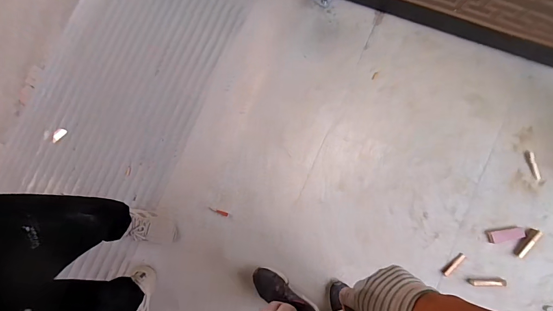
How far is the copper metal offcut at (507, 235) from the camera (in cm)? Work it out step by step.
Endpoints: (486, 236), (525, 231)
Actual size ~ 14.8 cm
Apparent size = sqrt((525 - 486)**2 + (236 - 231)**2) = 39 px
Focal length ~ 310 px
Distance = focal length * actual size / apparent size = 310 * 14.8 / 39 = 117.6 cm
